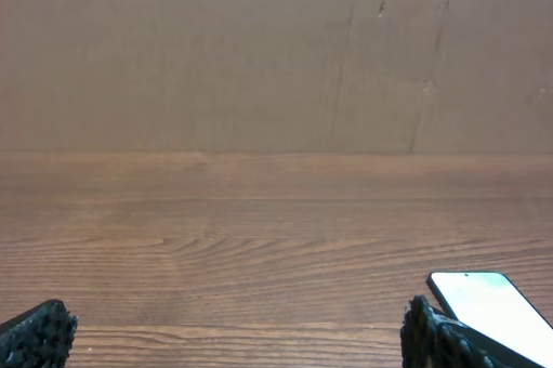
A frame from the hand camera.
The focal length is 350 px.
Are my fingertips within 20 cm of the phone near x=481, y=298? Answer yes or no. no
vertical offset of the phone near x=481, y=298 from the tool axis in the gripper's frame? down by 15.4 cm
